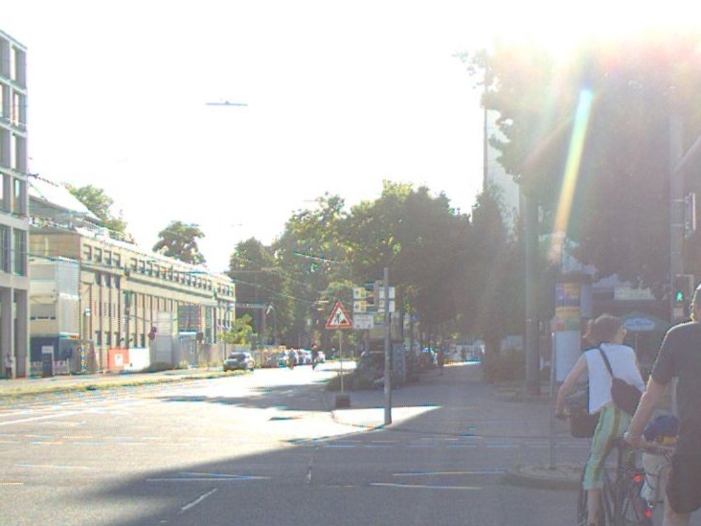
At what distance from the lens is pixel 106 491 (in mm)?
16377

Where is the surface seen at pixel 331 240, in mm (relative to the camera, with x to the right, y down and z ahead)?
(-789, -968, 71134)

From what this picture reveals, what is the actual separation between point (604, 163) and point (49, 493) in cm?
2386

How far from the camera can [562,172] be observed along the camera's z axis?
1587 inches

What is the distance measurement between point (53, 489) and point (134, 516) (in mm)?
3133

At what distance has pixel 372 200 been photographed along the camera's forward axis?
237 ft

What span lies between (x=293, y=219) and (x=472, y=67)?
1092 inches

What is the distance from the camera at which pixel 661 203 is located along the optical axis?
39.2m

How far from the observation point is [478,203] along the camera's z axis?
78.8 meters

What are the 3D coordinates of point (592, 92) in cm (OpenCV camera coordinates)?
(640, -433, 4083)

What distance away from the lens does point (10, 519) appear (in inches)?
538

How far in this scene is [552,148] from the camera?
40.4 metres

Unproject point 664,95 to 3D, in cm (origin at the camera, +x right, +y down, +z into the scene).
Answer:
(754, -387, 3697)

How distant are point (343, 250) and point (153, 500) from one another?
58.1m

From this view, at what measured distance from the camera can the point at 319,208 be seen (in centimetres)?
7059

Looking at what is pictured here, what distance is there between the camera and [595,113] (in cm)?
4237
